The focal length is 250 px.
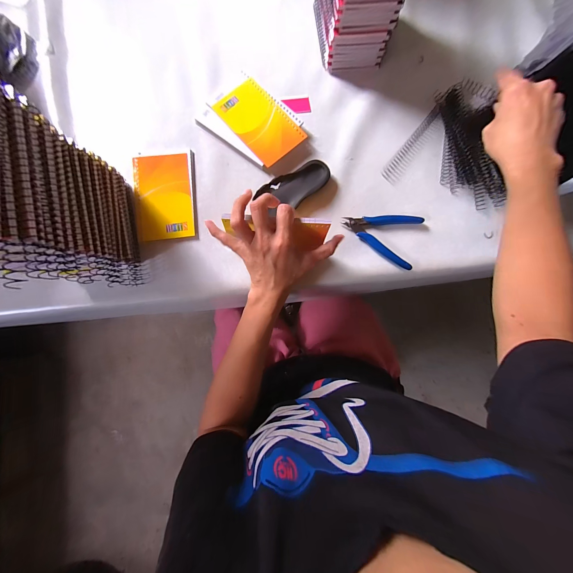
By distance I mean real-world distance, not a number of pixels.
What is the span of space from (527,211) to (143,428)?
1.34 m

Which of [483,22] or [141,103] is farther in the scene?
[483,22]

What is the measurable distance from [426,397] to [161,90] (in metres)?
1.39

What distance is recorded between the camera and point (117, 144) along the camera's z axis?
14.38 inches

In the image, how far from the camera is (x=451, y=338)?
1.06 meters

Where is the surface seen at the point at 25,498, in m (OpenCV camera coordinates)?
(-0.994, 0.807, 0.951)

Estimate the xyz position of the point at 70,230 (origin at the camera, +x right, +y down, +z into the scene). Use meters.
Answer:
(-0.209, -0.054, 0.242)

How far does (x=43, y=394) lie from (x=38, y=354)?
0.547 ft

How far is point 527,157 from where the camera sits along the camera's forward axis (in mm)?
268

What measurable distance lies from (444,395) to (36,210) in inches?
55.03

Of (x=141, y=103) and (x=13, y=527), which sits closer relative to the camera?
(x=141, y=103)

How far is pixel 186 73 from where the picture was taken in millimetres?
403

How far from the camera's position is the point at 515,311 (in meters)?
0.29

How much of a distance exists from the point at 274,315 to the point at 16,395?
1.32 m

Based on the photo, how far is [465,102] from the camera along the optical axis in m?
0.38

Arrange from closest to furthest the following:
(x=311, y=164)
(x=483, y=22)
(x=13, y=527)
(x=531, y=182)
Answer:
(x=531, y=182)
(x=311, y=164)
(x=483, y=22)
(x=13, y=527)

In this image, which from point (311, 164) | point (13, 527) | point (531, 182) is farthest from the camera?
point (13, 527)

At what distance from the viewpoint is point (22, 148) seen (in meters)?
0.20

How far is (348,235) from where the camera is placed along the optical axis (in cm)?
37.9

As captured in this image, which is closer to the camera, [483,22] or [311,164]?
[311,164]

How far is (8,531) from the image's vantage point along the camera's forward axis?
89.2 centimetres

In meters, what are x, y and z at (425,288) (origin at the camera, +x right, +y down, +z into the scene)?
(0.608, 0.008, 1.095)

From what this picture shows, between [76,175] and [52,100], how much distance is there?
25.4cm
